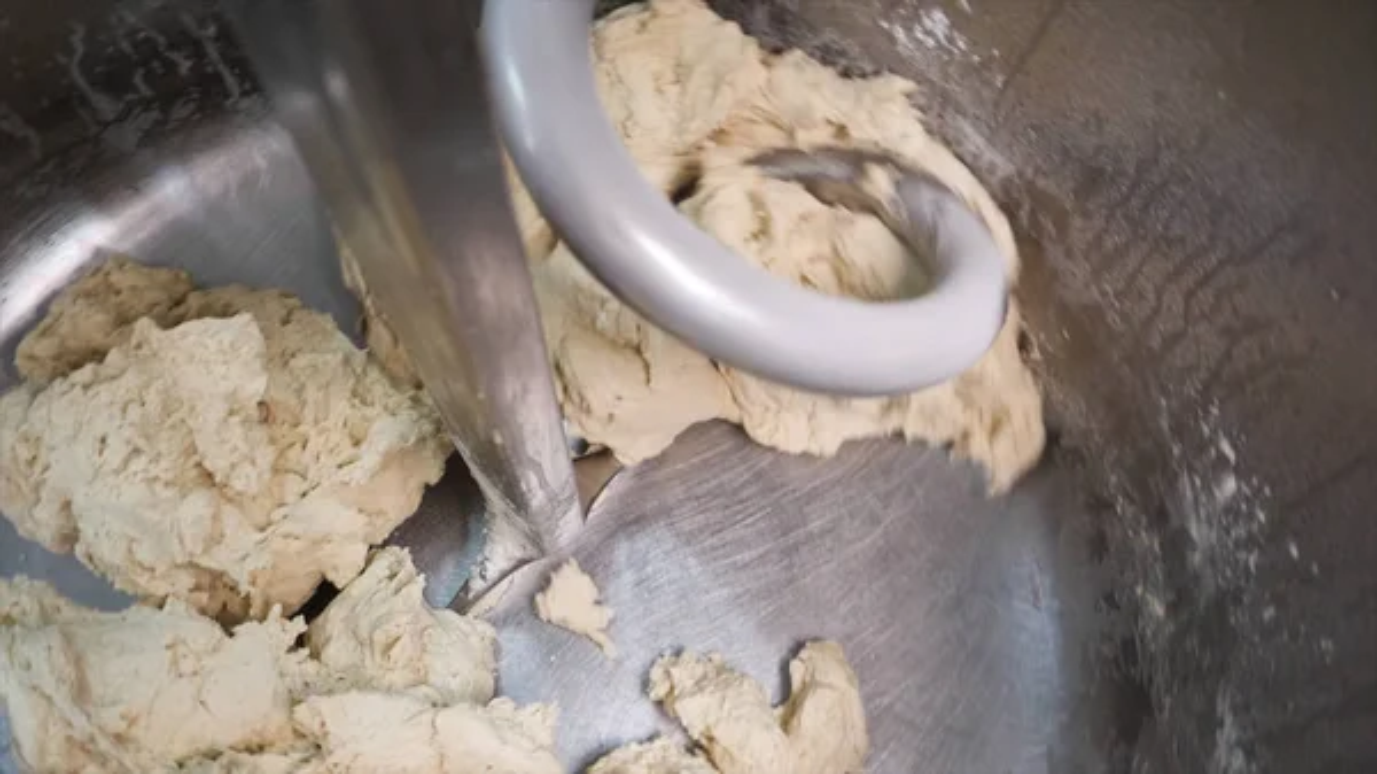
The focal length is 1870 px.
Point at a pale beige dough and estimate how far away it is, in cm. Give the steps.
Position in the image: (402, 639)
Endpoints: (324, 612), (494, 671)
Apparent span = sqrt((494 - 324)^2 + (671 - 612)^2) = 180 px
Actual span ≈ 7.5 cm
Distance = focal length * actual span / apparent span = 1870 * 7.5 / 180 = 77.9 cm
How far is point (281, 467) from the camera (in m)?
0.792
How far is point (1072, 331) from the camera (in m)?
0.852
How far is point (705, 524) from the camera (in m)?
0.869
